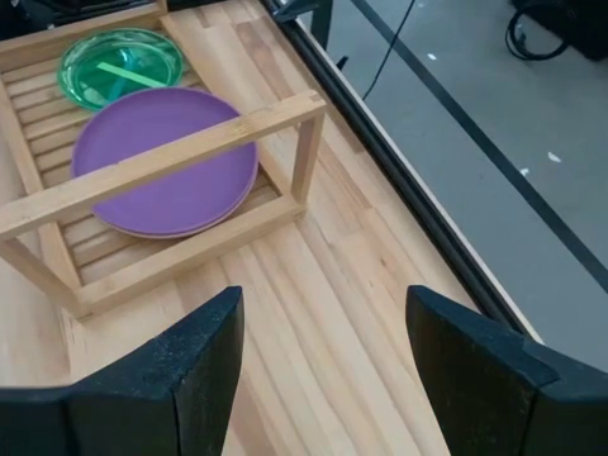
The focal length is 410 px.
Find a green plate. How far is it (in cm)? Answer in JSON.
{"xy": [126, 61], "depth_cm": 55.6}
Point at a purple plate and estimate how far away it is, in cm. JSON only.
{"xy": [185, 202], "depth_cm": 44.2}
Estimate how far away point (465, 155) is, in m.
1.751
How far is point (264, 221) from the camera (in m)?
0.437
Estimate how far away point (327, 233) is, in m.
0.463
